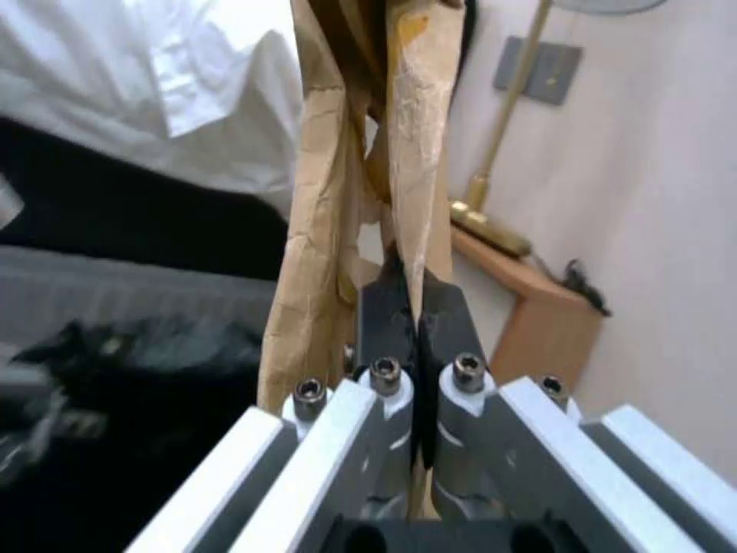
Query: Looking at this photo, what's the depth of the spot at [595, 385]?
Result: Depth: 67.4 cm.
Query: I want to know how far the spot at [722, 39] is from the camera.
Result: Somewhere near 60.0 cm.
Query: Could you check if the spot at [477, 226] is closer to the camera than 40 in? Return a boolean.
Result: true
